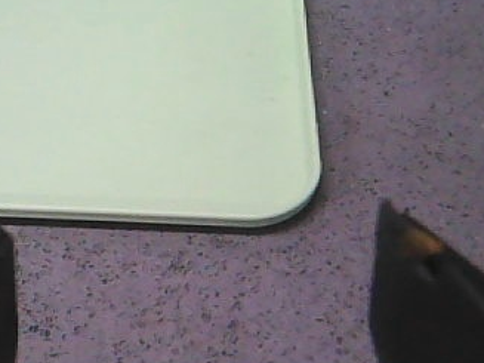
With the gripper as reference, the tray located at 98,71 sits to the left.
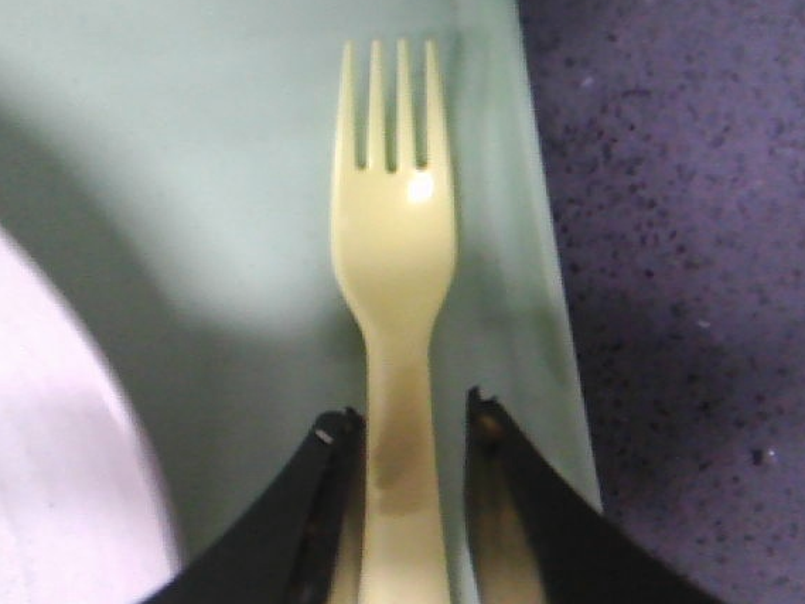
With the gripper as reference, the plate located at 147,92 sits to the left.
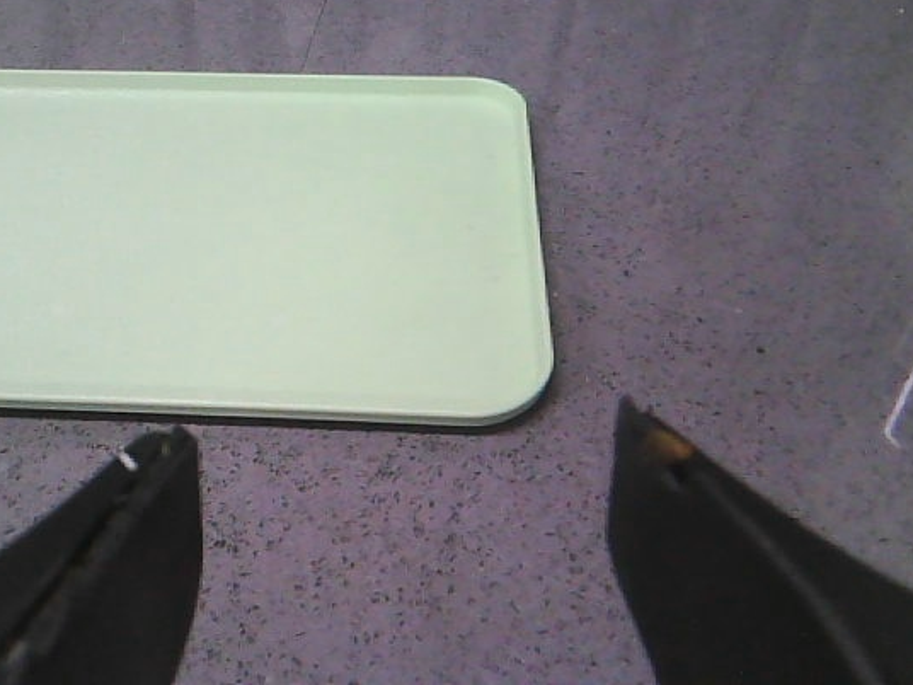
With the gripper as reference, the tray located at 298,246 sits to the left.
